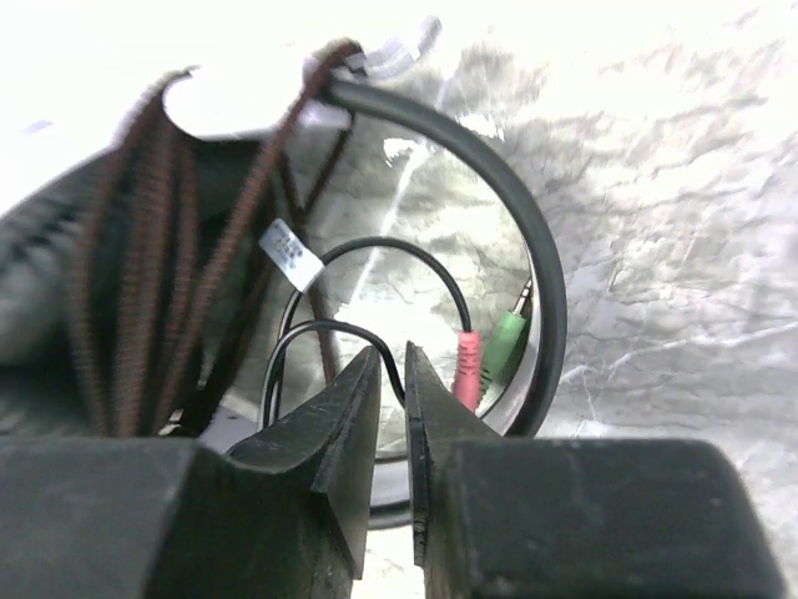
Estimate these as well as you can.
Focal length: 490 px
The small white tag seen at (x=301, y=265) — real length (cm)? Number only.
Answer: 2.6
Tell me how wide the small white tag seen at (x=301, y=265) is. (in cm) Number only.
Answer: 1.2
